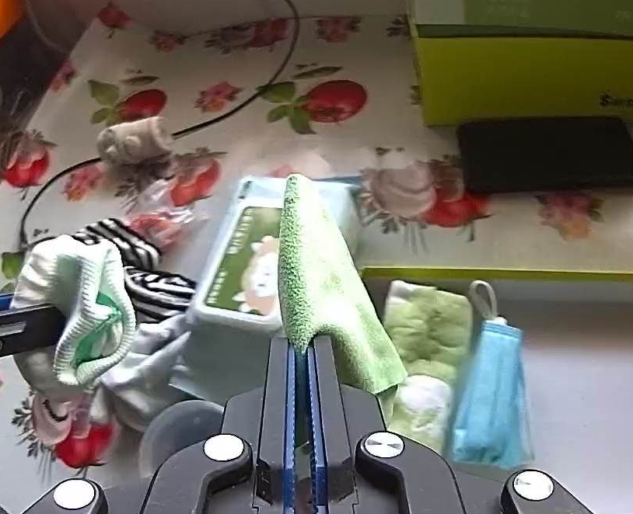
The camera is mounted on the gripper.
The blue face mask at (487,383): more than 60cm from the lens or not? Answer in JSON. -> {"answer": false}
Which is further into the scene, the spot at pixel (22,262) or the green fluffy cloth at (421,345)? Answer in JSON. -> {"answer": "spot at pixel (22,262)"}
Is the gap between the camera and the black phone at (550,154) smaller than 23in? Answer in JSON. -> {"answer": true}
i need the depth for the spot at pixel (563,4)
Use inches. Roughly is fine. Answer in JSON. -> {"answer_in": 11}
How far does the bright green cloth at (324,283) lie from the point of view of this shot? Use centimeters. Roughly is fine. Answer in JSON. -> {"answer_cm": 14}
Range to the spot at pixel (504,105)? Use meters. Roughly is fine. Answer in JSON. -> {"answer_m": 0.38}
